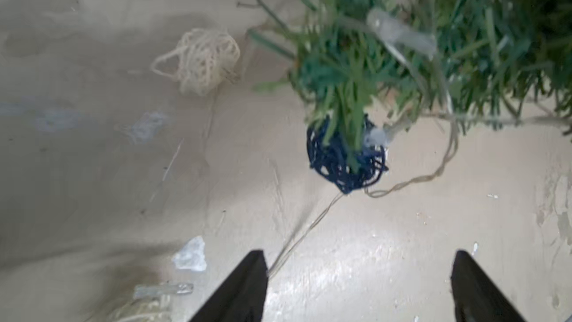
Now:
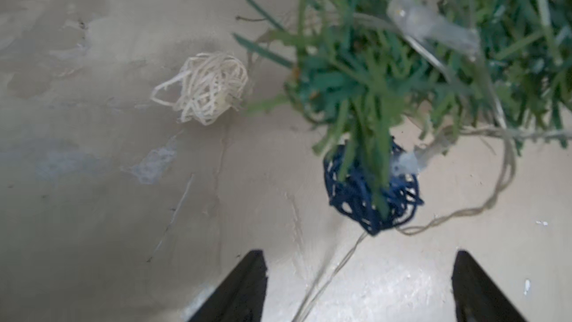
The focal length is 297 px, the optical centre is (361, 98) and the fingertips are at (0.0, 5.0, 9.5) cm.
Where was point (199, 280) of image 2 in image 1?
[188, 229]
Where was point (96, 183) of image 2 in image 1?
[92, 140]
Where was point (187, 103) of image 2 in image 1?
[185, 76]
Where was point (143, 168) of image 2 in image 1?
[137, 129]
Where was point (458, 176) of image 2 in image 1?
[415, 148]
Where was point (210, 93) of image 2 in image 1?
[206, 67]
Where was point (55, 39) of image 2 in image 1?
[49, 1]
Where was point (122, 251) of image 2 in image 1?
[118, 202]
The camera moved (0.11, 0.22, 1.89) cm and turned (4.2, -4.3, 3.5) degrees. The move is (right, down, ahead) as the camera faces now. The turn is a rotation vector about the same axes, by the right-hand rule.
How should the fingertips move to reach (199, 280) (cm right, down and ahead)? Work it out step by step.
In image 1: (188, 229)
Lens distortion: small
Corrected for the turn = (188, 229) rotated by (-4.2, 4.3, -3.5) degrees = (220, 260)
Shift in x = 220 − 199 = 21 px
Pixels from centre = 220 − 361 = -141 px
Depth = (focal length × move right − pixels from centre × move ahead) ÷ shift = (297 × 0.11 − (-141) × 1.89) ÷ 21 = (32.67 − (-266.49)) ÷ 21 = 299.16 ÷ 21 = 14.2 cm
Right of the camera ≈ -7.7 cm
Down from the camera ≈ 8.1 cm
From the fingertips = (right, down, depth) − fingertips = (-7.7, 8.1, 14.2) − (0.0, 5.0, 9.5) = (-7.7, 3.1, 4.7) cm
Between the fingers? no
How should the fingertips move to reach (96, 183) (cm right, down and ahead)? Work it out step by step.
In image 1: (92, 140)
Lens distortion: small
Corrected for the turn = (92, 140) rotated by (-4.2, 4.3, -3.5) degrees = (130, 174)
Shift in x = 130 − 96 = 34 px
Pixels from centre = 130 − 361 = -231 px
Depth = (focal length × move right − pixels from centre × move ahead) ÷ shift = (297 × 0.11 − (-231) × 1.89) ÷ 34 = (32.67 − (-436.59)) ÷ 34 = 469.26 ÷ 34 = 13.8 cm
Right of the camera ≈ -12.3 cm
Down from the camera ≈ 3.7 cm
From the fingertips = (right, down, depth) − fingertips = (-12.3, 3.7, 13.8) − (0.0, 5.0, 9.5) = (-12.3, -1.3, 4.3) cm
Between the fingers? no
